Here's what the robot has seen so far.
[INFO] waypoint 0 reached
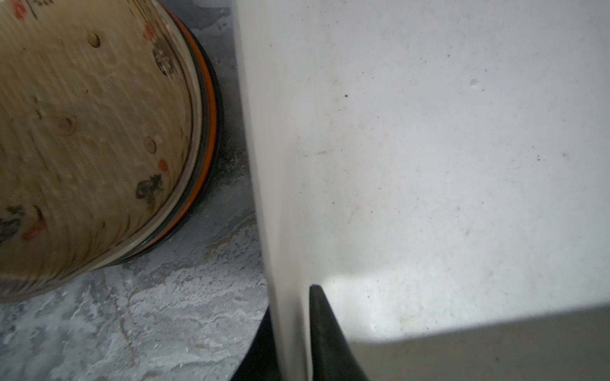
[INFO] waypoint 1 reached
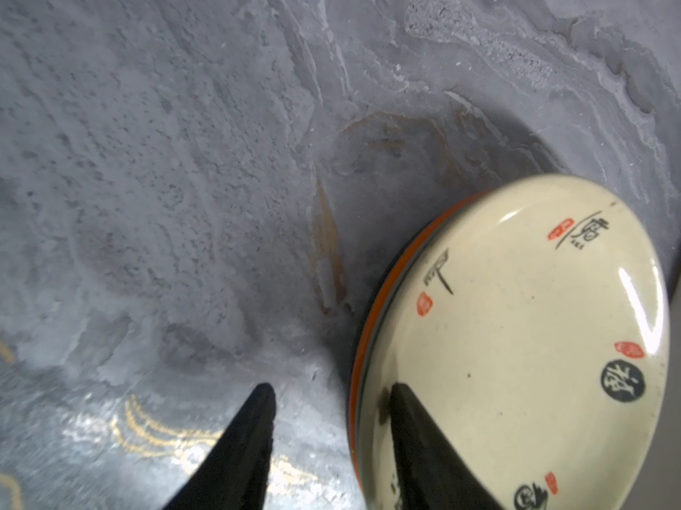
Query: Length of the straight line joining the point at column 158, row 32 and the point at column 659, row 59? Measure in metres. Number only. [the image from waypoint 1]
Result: 0.282
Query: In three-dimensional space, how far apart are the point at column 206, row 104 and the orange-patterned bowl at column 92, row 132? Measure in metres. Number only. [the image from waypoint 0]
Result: 0.066
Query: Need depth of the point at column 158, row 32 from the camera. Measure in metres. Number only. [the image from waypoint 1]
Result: 0.095
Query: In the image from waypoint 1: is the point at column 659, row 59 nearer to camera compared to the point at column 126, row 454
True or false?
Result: false
